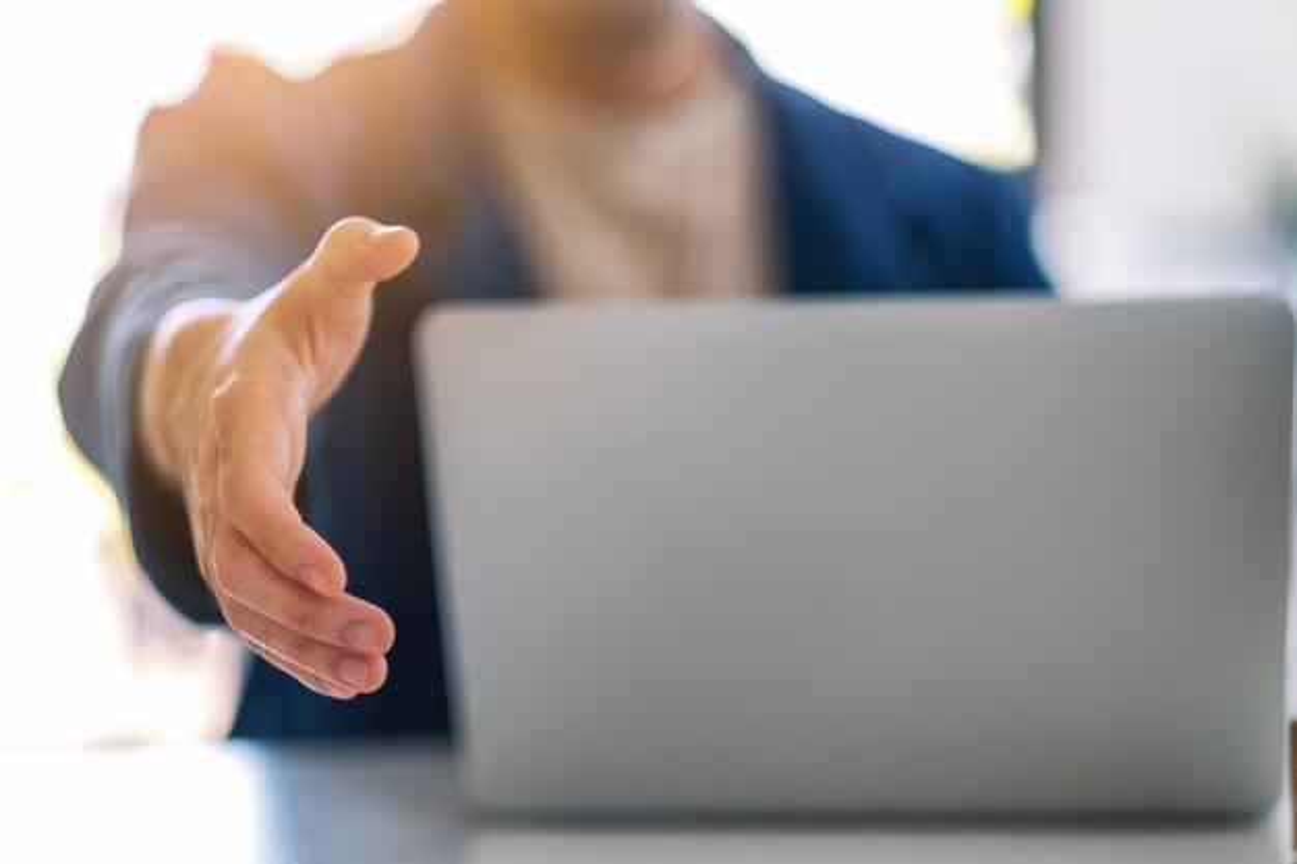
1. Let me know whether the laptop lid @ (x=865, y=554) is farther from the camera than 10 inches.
Yes
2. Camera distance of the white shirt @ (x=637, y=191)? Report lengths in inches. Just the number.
50.9
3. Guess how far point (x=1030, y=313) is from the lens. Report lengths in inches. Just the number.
31.6
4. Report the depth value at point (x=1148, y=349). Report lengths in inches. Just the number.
31.4
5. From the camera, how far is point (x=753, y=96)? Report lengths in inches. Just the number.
54.1
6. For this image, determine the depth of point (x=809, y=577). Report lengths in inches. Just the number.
32.3
